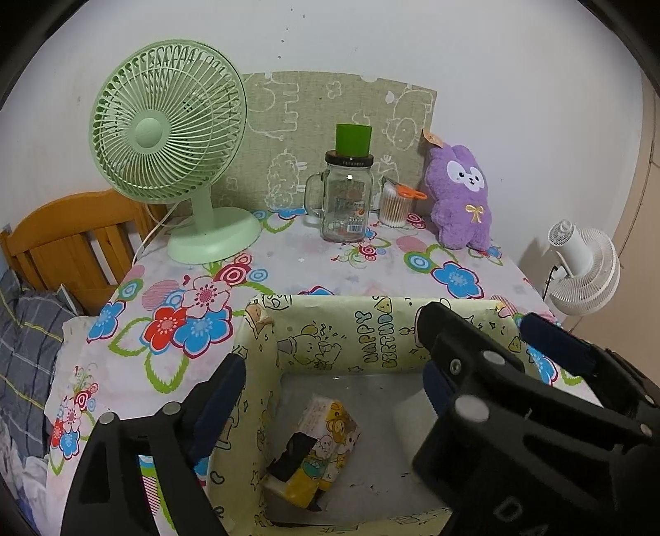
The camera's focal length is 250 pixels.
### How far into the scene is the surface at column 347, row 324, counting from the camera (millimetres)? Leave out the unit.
173

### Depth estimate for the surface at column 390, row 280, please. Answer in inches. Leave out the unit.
13.5

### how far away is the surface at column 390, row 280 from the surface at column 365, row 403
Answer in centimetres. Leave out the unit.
18.7

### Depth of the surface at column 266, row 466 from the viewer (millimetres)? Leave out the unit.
129

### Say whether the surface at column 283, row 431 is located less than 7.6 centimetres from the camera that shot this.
nope

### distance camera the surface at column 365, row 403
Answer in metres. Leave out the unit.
0.196

